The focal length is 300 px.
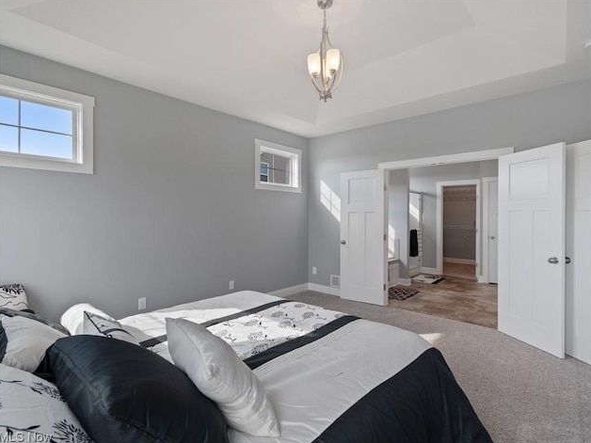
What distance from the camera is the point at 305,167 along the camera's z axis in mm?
5592

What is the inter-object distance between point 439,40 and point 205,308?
3.46 meters

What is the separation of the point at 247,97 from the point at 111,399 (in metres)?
3.54

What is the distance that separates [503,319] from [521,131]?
2209mm

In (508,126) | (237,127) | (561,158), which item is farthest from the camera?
(237,127)

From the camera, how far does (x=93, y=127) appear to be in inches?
120

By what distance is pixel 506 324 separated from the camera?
3.49m

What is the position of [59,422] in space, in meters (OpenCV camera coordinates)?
(-0.57, 0.48, 0.73)

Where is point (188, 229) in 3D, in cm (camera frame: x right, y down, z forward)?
(-135, 10, 386)

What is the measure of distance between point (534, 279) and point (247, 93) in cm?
380

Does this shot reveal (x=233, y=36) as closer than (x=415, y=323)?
Yes

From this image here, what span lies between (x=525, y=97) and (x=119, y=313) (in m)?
5.15

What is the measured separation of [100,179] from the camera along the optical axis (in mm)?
3104

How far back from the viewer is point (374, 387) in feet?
4.38

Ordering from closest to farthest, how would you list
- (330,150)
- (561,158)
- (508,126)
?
(561,158) → (508,126) → (330,150)

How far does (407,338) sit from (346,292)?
129 inches

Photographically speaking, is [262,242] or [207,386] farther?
[262,242]

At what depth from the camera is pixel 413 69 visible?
3.52m

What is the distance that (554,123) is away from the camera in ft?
11.0

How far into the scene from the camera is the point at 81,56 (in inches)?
109

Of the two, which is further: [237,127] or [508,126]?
[237,127]

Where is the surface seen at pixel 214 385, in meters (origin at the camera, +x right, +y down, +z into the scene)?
(-0.26, 0.52, 0.97)

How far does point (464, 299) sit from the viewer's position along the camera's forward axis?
4.98 metres
